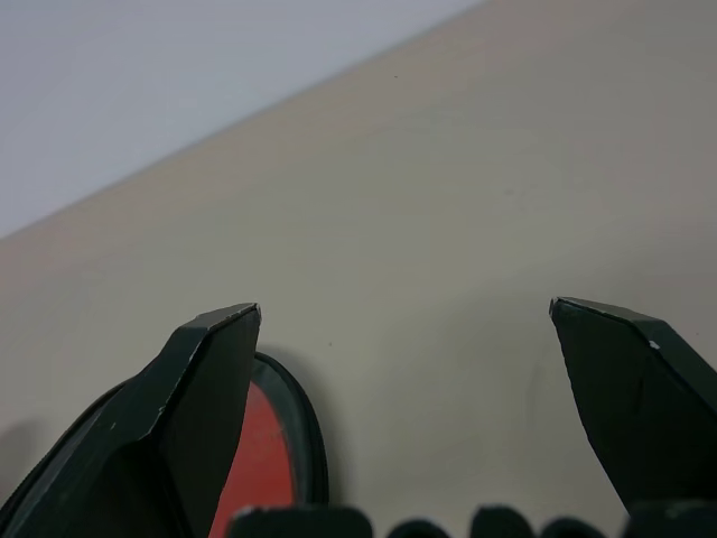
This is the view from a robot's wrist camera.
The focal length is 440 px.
depth of the spot at pixel 662,326
I need it in centimeters. Digits only.
=> 7.6
is the spot at pixel 254,345 closer than 4.3cm to the camera
=> no
camera to the spot at pixel 688,351 distance pls
I need it in centimeters. Digits only.
=> 7.0
camera to the spot at pixel 297,435 distance pls
I need it in centimeters. Digits only.
=> 17.7
Quick one: depth of the spot at pixel 331,345? I need it in centimeters. Digits only.
=> 21.2
